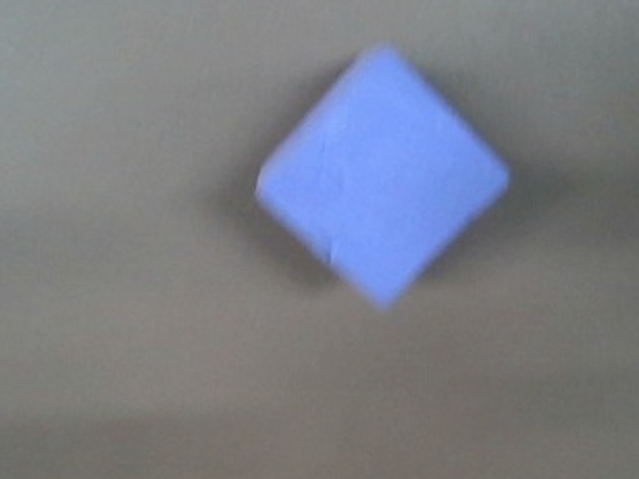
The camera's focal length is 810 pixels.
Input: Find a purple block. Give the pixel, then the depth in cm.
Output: (x=384, y=175), 26.0cm
